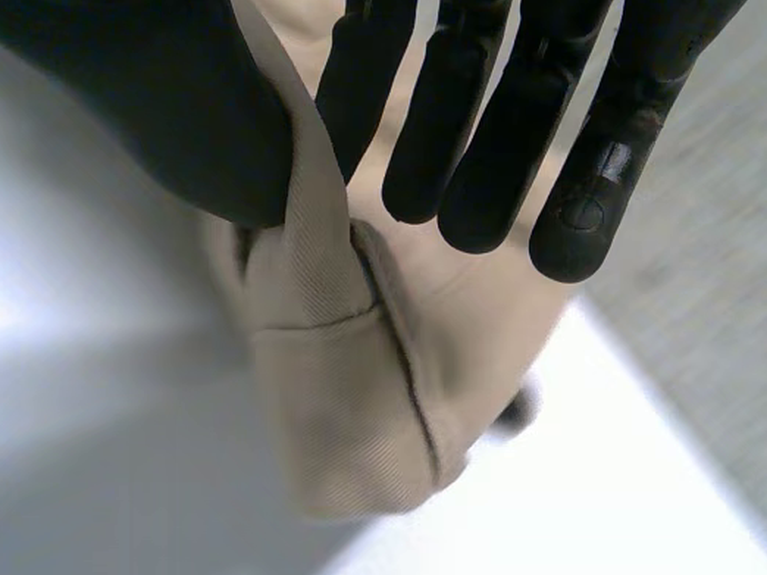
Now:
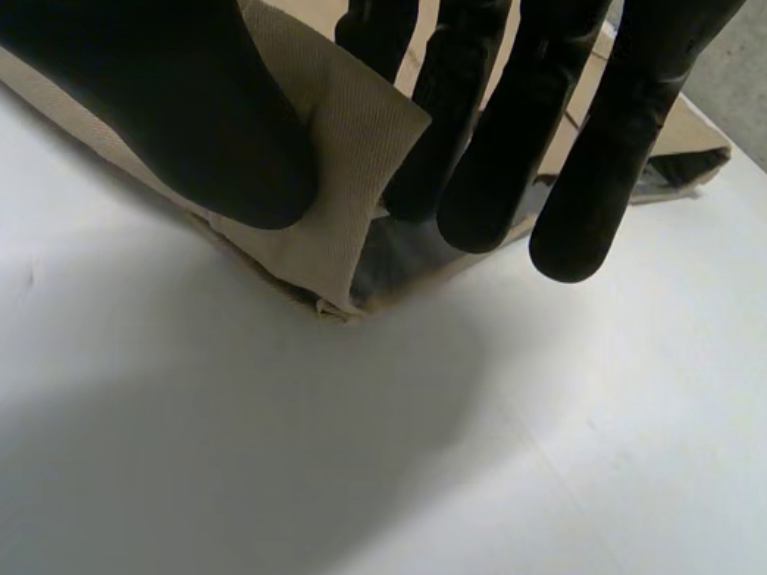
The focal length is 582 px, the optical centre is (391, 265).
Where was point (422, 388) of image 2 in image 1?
out of view
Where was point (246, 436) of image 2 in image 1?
out of view
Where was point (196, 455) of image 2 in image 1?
out of view
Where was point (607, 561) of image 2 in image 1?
out of view
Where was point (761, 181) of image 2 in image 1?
[600, 341]
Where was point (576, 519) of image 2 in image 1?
out of view
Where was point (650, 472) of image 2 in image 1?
out of view
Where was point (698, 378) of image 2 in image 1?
out of view
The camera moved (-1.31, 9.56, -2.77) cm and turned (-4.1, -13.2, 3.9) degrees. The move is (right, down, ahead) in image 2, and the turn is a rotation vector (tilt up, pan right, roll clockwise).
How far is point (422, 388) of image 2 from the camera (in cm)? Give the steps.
In image 1: out of view, so can't triangulate
Estimated depth: about 14.8 cm
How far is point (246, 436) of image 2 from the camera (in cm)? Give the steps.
In image 1: out of view, so can't triangulate
Estimated depth: about 11.7 cm
